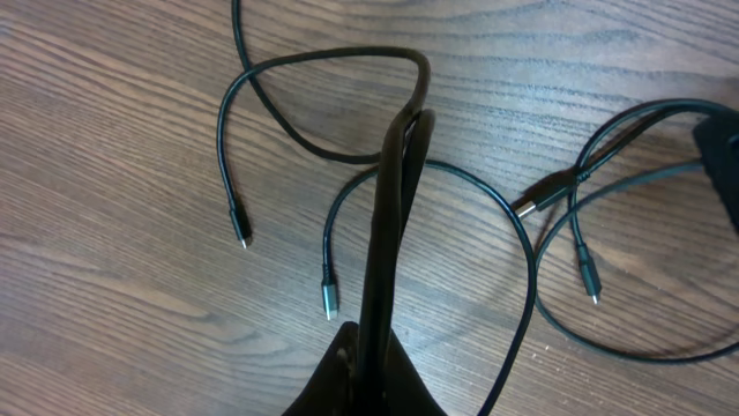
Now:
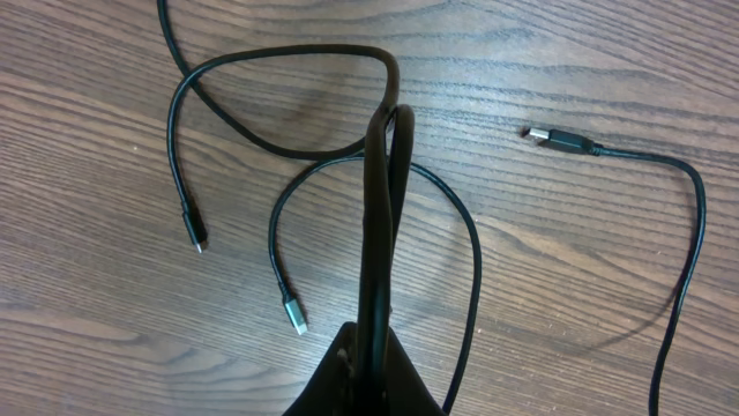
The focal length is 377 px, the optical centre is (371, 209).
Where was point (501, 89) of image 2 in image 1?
[596, 95]
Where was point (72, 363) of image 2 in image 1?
[148, 332]
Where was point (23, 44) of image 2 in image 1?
[137, 36]
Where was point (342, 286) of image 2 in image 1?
[407, 286]
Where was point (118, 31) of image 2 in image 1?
[218, 24]
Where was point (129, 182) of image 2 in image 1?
[214, 167]
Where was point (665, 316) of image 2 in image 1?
out of view
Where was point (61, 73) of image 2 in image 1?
[165, 62]
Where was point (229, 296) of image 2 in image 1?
[295, 285]
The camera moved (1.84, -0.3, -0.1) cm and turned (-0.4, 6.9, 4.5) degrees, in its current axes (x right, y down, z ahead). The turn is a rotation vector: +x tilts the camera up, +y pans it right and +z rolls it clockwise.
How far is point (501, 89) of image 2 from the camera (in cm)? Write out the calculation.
Match in image 1: (596, 95)
Lens distortion: small
With the camera's turn undone = (596, 95) rotated by (0.4, -6.9, -4.5) degrees = (530, 84)
Shift in x = 530 − 501 = 29 px
Pixels from centre = 530 − 371 = 159 px
Depth = (focal length × move right − pixels from centre × move ahead) / shift = (377 × 1.84 − 159 × (-0.1)) / 29 = (693.68 − (-15.9)) / 29 = 709.58 / 29 = 24.5 cm
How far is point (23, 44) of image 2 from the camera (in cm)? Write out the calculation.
Match in image 1: (137, 36)
Lens distortion: small
With the camera's turn undone = (137, 36) rotated by (0.4, -6.9, -4.5) degrees = (53, 39)
Shift in x = 53 − 23 = 30 px
Pixels from centre = 53 − 371 = -318 px
Depth = (focal length × move right − pixels from centre × move ahead) / shift = (377 × 1.84 − (-318) × (-0.1)) / 30 = (693.68 − 31.8) / 30 = 661.88 / 30 = 22.1 cm
